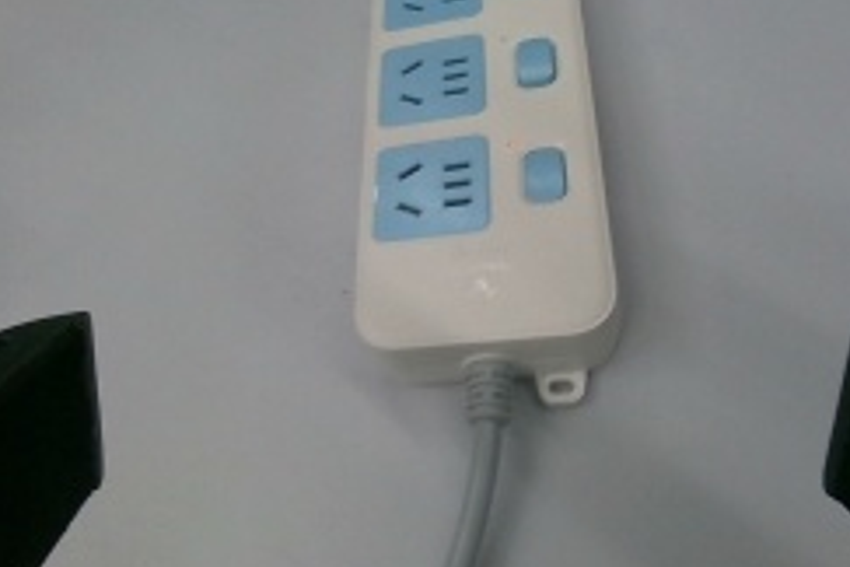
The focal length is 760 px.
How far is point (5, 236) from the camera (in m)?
0.31
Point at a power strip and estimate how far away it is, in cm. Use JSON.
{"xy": [484, 232], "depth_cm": 21.2}
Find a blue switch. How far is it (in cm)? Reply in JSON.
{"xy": [536, 50], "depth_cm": 23.6}
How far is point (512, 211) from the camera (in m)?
0.21
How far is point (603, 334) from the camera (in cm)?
19.7
